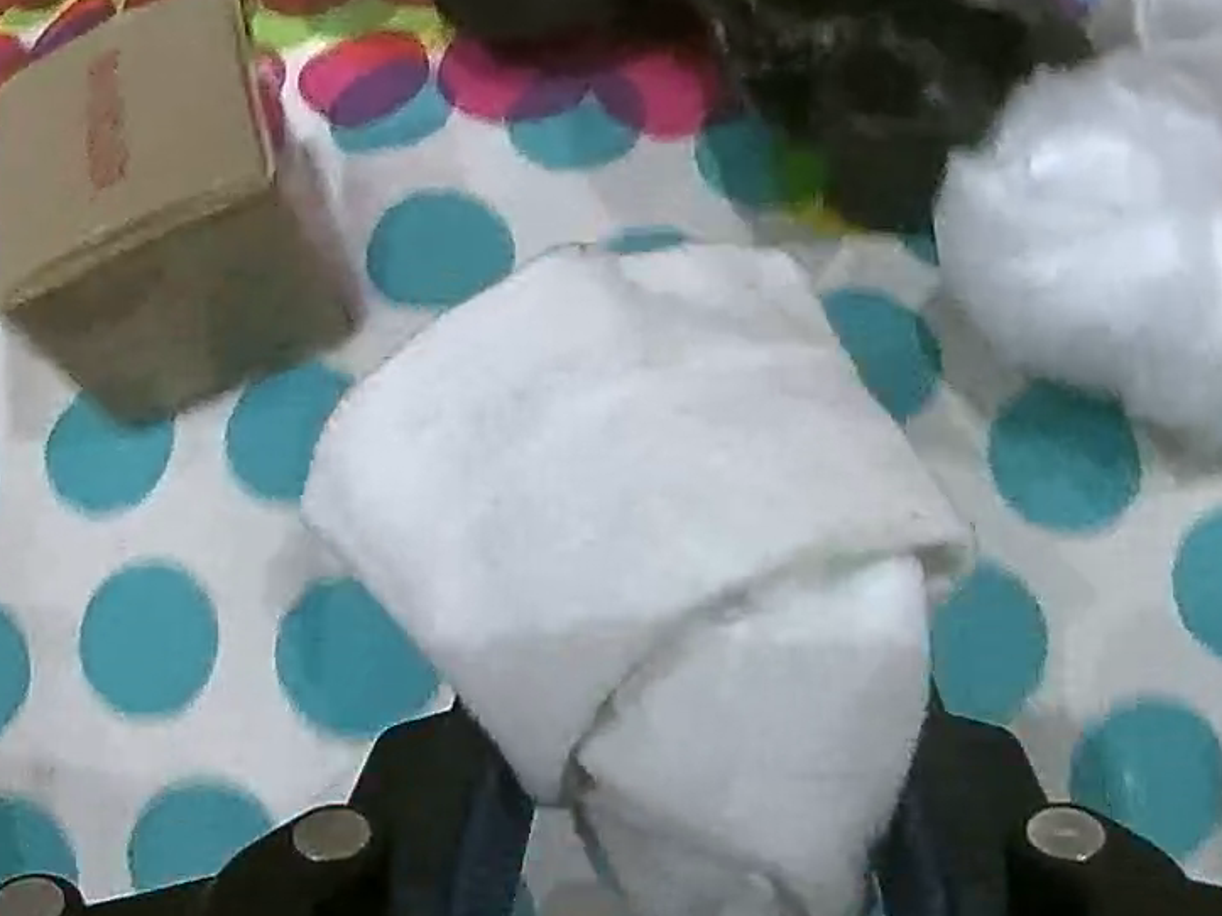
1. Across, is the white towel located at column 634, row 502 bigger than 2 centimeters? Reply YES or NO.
YES
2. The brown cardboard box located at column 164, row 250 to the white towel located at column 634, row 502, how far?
approx. 7.5 centimeters
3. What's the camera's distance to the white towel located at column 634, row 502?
approx. 9.2 centimeters
